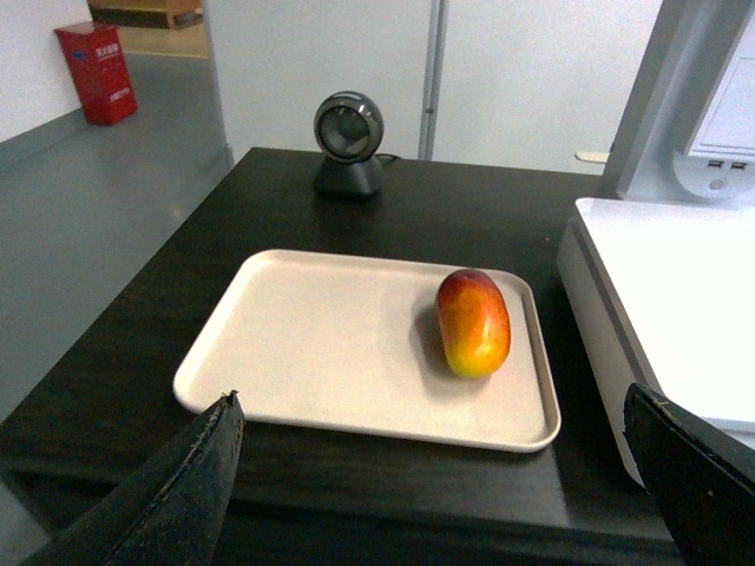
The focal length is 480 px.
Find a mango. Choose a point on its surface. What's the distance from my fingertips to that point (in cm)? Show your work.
Where the fingertips would meet: at (430, 399), depth ≈ 10.0 cm
Mango: at (472, 322), depth ≈ 38.1 cm
Ahead = object depth - fingertip depth = 38.1 - 10.0 = 28.1 cm
Right of the fingertips ≈ 5.8 cm
Down from the fingertips ≈ 0.1 cm
Total distance = sqrt(ahead^2 + right^2 + down^2) = sqrt(28.1^2 + 5.8^2 + 0.1^2) = 28.7 cm
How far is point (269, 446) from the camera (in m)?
0.345
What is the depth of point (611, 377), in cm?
34.9
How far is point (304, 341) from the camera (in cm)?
42.9
